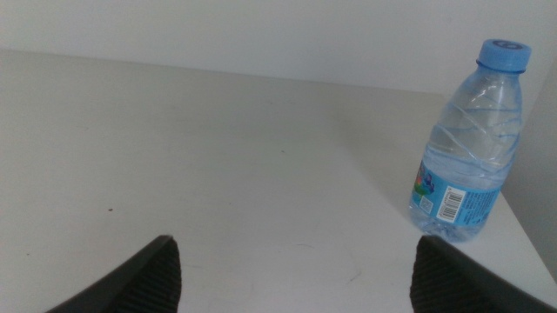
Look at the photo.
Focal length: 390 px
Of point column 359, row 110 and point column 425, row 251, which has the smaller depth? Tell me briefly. Point column 425, row 251.
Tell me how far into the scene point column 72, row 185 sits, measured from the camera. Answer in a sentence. The depth is 36.5 cm.
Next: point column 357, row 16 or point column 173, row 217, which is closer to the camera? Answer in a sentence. Point column 173, row 217 is closer to the camera.
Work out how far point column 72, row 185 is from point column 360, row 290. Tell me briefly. approx 27.1 cm
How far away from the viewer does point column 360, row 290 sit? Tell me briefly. 29.3 cm from the camera.
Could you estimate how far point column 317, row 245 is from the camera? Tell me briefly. Roughly 32.8 cm from the viewpoint.
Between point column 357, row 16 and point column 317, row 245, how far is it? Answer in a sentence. That's roughly 37.2 cm.
